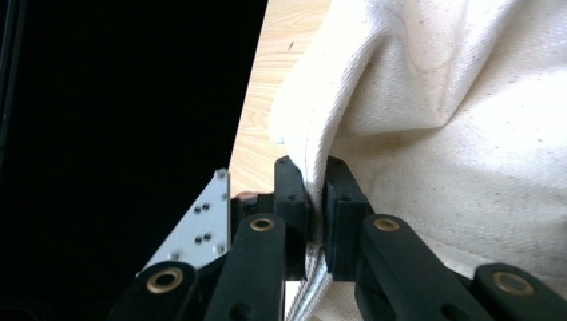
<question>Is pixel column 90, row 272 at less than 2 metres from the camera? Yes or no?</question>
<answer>yes</answer>
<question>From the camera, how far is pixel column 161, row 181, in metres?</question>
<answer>1.109 metres</answer>
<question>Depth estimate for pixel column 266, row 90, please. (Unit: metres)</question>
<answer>0.525 metres</answer>
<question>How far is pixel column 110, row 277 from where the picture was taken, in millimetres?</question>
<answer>1113 millimetres</answer>
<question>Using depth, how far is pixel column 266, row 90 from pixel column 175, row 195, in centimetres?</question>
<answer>79.5 centimetres</answer>
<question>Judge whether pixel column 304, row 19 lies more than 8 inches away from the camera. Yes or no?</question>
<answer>yes</answer>
